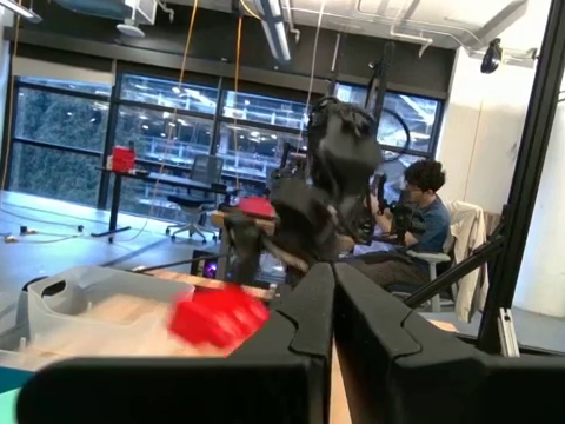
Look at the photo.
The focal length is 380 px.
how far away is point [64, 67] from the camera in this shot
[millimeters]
4894 millimeters
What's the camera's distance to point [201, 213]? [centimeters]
456.8 centimeters
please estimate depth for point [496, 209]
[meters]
4.277 meters
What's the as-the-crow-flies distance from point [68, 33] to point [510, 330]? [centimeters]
570.4 centimeters
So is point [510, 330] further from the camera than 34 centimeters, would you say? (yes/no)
Yes
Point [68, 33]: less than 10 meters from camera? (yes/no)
Yes
